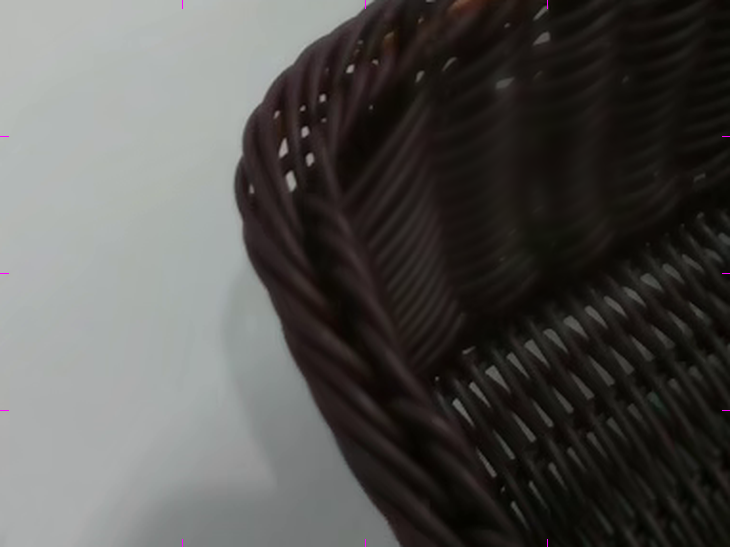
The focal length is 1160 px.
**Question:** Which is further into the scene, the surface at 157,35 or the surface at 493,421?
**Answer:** The surface at 157,35.

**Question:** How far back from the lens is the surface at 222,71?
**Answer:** Approximately 0.454m.

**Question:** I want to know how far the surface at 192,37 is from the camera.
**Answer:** Approximately 0.465m.

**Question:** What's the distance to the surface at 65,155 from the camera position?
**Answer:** Approximately 0.448m.

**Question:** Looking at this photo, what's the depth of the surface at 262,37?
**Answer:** Approximately 0.459m.

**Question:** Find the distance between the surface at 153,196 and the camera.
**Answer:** Approximately 0.432m.

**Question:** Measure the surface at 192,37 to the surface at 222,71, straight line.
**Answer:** Approximately 0.024m.

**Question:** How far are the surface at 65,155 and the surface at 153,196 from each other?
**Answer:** Approximately 0.044m.

